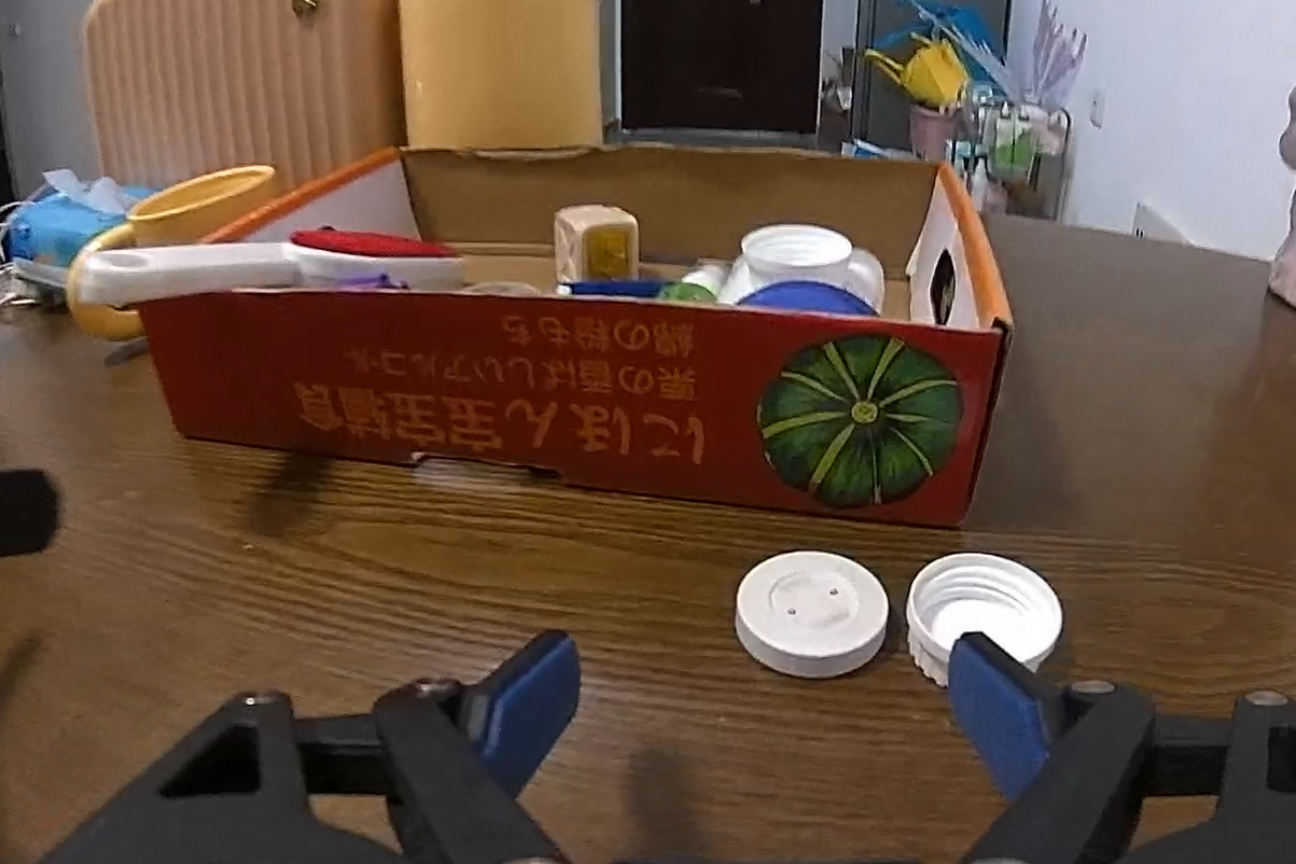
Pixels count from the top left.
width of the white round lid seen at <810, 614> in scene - 40 millimeters
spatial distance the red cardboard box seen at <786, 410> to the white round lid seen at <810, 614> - 62 millimeters
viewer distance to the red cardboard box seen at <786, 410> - 236 millimeters
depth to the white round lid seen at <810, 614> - 209 millimeters
